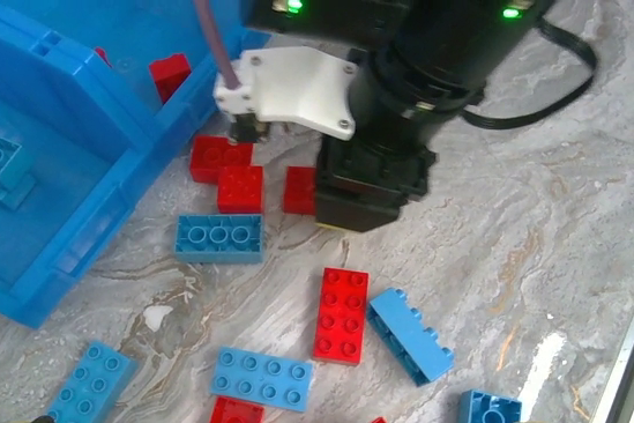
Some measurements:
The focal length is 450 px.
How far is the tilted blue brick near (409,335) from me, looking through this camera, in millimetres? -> 290 mm, roughly.
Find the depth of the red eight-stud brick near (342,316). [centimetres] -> Somewhere near 30.9 cm.
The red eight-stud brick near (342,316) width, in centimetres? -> Best guess: 3.1 cm.
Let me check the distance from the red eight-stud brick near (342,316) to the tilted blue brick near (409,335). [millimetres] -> Best guess: 46 mm.
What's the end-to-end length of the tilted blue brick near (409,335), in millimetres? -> I'd say 63 mm.
